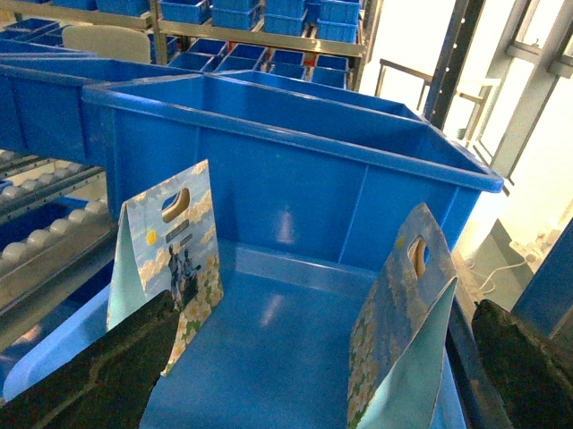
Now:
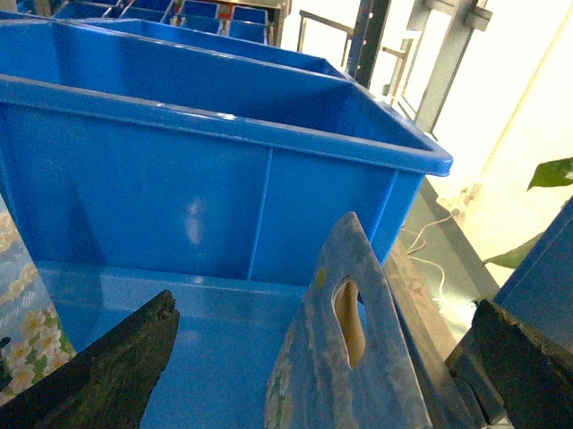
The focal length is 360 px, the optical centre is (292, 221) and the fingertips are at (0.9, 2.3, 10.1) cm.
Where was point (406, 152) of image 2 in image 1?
[466, 173]
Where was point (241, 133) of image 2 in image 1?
[345, 153]
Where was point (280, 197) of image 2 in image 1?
[369, 201]
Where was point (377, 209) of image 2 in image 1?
[443, 214]
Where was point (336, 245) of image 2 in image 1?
[411, 222]
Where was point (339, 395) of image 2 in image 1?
[410, 295]
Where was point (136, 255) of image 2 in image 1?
[259, 236]
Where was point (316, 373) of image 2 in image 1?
[394, 296]
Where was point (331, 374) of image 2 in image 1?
[405, 289]
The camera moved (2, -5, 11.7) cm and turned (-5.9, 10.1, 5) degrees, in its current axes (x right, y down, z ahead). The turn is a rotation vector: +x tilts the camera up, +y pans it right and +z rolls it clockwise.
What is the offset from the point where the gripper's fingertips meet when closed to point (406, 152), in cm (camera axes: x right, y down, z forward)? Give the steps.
Same point in image 1: (466, 173)
Lens distortion: small
Corrected for the turn = (466, 173) rotated by (5.9, -10.1, -5) degrees = (390, 127)
Shift in y = 127 - 152 = -25 px
Pixels from centre = 127 - 221 = -94 px
Depth = (focal length * move down - pixels from centre * move ahead) / shift = (360 * (-5) - (-94) * 11.7) / (-25) = (-1800 - (-1099.8)) / (-25) = -700.2 / (-25) = 28.0 cm
Right of the camera = (x - centre x) * depth / focal length = (406 - 292) * 28.0 / 360 = 8.9 cm
Down from the camera = (y - centre y) * depth / focal length = (152 - 221) * 28.0 / 360 = -5.4 cm
Offset = (right, down, depth) - fingertips = (8.9, -5.4, 28.0) - (0.9, 2.3, 10.1) = (8.0, -7.7, 17.9) cm
Would the fingertips close on that exact spot? no
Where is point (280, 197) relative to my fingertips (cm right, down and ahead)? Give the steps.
Same point in image 1: (369, 201)
Lens distortion: small
Corrected for the turn = (369, 201) rotated by (5.9, -10.1, -5) degrees = (301, 160)
Shift in y = 160 - 197 = -37 px
Pixels from centre = 160 - 221 = -61 px
Depth = (focal length * move down - pixels from centre * move ahead) / shift = (360 * (-5) - (-61) * 11.7) / (-37) = (-1800 - (-713.7)) / (-37) = -1086.3 / (-37) = 29.4 cm
Right of the camera = (x - centre x) * depth / focal length = (280 - 292) * 29.4 / 360 = -1.0 cm
Down from the camera = (y - centre y) * depth / focal length = (197 - 221) * 29.4 / 360 = -2.0 cm
Offset = (right, down, depth) - fingertips = (-1.0, -2.0, 29.4) - (0.9, 2.3, 10.1) = (-1.9, -4.3, 19.3) cm
Would the fingertips close on that exact spot? no
